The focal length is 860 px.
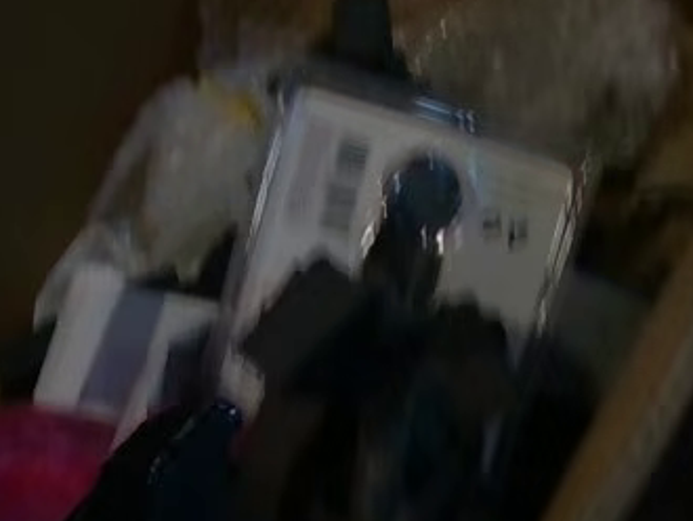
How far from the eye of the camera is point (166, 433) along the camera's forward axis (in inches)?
3.63

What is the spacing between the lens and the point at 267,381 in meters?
0.184

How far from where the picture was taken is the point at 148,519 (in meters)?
0.080

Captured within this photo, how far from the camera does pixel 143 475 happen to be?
0.085 metres
